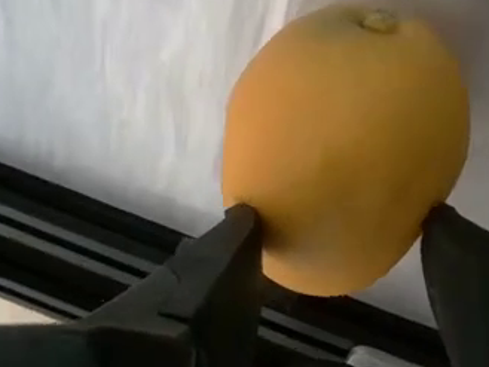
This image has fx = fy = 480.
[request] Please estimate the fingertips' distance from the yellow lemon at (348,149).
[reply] 26 millimetres.
